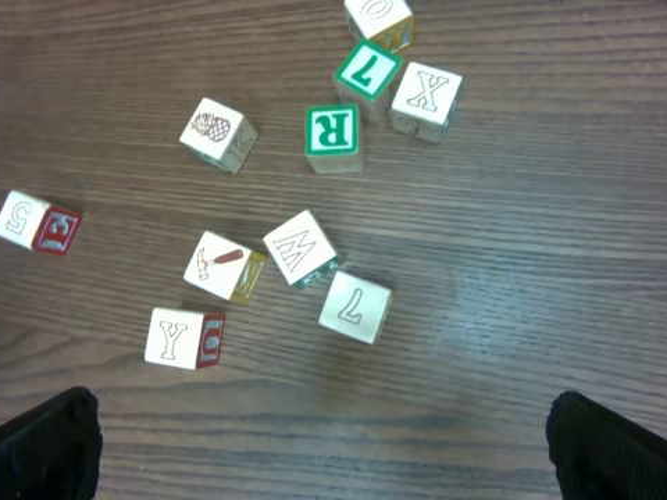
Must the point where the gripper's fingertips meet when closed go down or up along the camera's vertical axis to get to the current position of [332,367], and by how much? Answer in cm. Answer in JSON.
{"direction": "down", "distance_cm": 3.2}

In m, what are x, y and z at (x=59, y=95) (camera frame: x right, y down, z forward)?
(-0.199, -0.113, 0.324)

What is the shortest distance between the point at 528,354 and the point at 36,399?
0.299 metres

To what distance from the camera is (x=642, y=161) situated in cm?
24.7

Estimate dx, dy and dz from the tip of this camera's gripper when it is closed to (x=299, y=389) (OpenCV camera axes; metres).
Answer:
(-0.019, 0.045, 0.163)

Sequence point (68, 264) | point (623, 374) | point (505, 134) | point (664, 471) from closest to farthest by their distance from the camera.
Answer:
point (664, 471)
point (623, 374)
point (505, 134)
point (68, 264)

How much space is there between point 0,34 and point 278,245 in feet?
0.980

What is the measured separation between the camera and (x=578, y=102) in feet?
0.850

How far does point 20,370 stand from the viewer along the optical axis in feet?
0.954

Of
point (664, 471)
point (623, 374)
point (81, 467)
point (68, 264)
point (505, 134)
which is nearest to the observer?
point (664, 471)

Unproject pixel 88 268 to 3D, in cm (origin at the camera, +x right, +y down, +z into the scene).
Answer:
(-16.1, 1.2, 29.5)

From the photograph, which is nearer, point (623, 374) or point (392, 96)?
point (623, 374)

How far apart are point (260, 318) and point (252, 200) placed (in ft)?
0.242

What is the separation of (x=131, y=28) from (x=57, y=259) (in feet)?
0.567

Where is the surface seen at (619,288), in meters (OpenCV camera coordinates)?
(0.152, 0.020, 0.238)

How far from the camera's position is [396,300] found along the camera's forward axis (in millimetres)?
258

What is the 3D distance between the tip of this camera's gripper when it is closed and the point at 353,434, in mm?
168

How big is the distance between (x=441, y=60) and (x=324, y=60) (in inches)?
2.93

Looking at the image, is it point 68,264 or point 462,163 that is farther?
point 68,264

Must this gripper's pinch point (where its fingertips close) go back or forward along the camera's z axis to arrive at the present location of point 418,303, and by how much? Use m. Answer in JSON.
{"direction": "forward", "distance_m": 0.160}

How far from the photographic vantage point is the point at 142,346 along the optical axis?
279mm

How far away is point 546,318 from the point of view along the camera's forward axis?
9.53 inches

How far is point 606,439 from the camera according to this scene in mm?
76

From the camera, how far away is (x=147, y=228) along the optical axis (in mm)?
293

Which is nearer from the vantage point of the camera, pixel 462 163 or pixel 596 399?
pixel 596 399

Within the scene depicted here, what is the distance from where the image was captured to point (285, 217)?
27.7 centimetres
